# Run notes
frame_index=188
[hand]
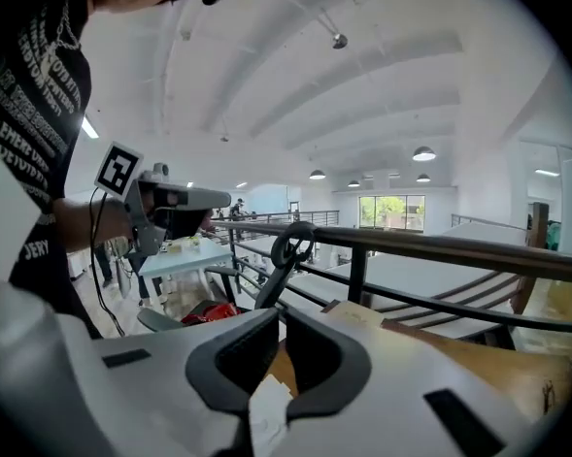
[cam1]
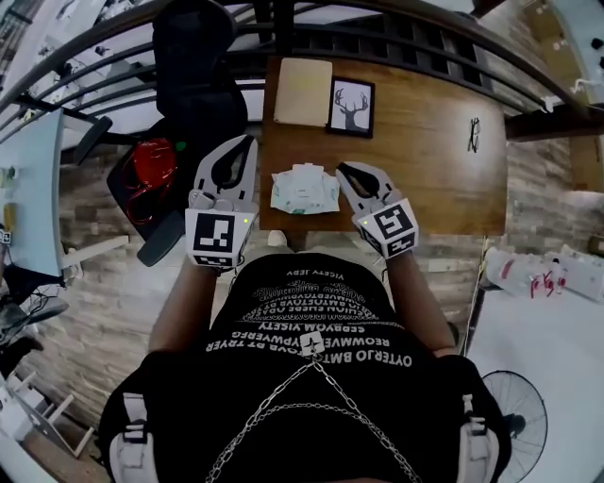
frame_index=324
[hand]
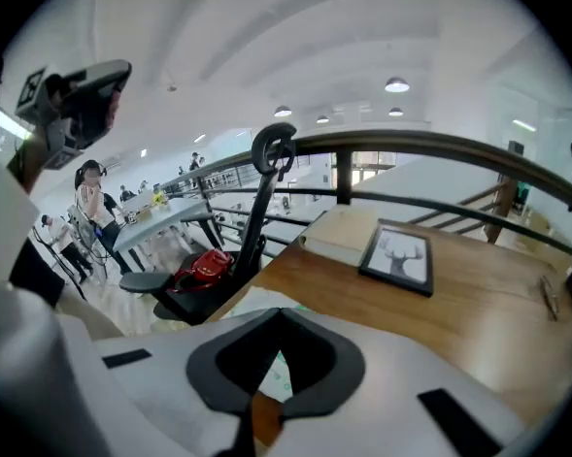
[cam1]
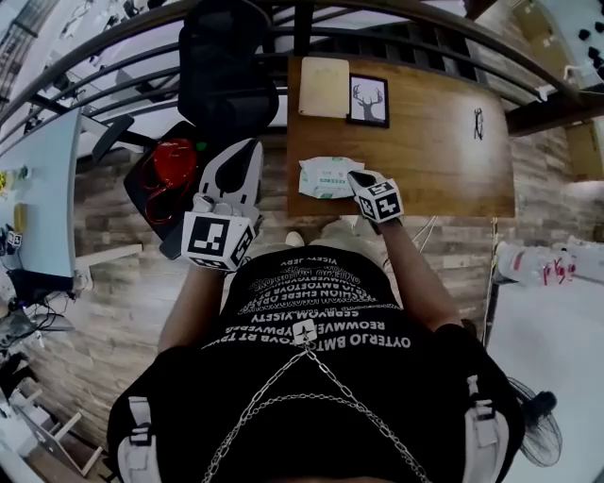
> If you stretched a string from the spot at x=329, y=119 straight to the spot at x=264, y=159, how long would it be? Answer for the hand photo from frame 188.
about 2.48 m
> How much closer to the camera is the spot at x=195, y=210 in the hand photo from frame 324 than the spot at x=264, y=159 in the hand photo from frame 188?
3.79 m
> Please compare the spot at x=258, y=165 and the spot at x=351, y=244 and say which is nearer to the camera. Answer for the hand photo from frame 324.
the spot at x=351, y=244
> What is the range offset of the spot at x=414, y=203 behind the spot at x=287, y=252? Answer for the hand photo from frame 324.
about 0.06 m
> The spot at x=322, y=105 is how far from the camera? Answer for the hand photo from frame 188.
about 2.87 m
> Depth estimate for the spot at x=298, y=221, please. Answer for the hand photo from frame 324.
about 0.83 m
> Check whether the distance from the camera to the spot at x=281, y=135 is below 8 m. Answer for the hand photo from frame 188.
yes
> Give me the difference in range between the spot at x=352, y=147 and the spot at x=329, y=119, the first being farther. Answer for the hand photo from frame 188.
about 1.05 m
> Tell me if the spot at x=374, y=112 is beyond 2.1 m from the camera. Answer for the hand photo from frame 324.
yes
